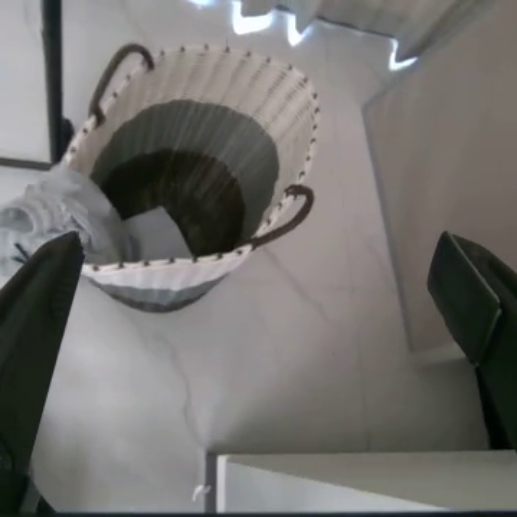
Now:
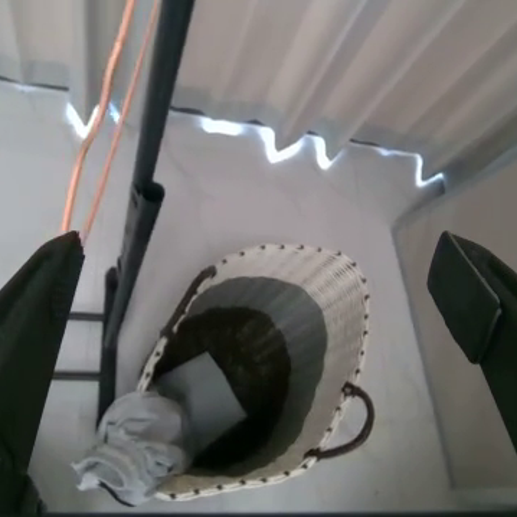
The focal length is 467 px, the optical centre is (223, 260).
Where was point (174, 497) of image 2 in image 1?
[97, 270]
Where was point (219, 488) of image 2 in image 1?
[145, 265]
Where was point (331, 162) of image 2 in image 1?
[301, 38]
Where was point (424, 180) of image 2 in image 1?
[397, 63]
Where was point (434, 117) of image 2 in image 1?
out of view
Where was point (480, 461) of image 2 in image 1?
[438, 322]
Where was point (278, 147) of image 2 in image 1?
[243, 15]
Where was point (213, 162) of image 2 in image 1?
[176, 28]
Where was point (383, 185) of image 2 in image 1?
[356, 65]
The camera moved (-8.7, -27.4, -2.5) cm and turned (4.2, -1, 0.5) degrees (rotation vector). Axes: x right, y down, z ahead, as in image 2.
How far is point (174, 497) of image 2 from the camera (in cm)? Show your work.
Match in image 1: (97, 270)
Lens distortion: small
With the camera's turn undone = (97, 270) rotated by (-4.2, 1, -0.5) degrees = (105, 305)
Parallax in y = 305 - 497 = -192 px
Pixels from centre = 305 - 260 = 45 px
Depth = (focal length * move down - pixels from centre * move ahead) / parallax = (467 * (-27.4) - 45 * (-2.5)) / (-192) = (-12795.8 - (-112.5)) / (-192) = -12683.3 / (-192) = 66.1 cm
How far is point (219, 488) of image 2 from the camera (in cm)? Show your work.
Match in image 1: (145, 265)
Lens distortion: small
With the camera's turn undone = (145, 265) rotated by (-4.2, 1, -0.5) degrees = (153, 300)
Parallax in y = 300 - 488 = -188 px
Pixels from centre = 300 - 260 = 40 px
Depth = (focal length * move down - pixels from centre * move ahead) / parallax = (467 * (-27.4) - 40 * (-2.5)) / (-188) = (-12795.8 - (-100)) / (-188) = -12695.8 / (-188) = 67.5 cm
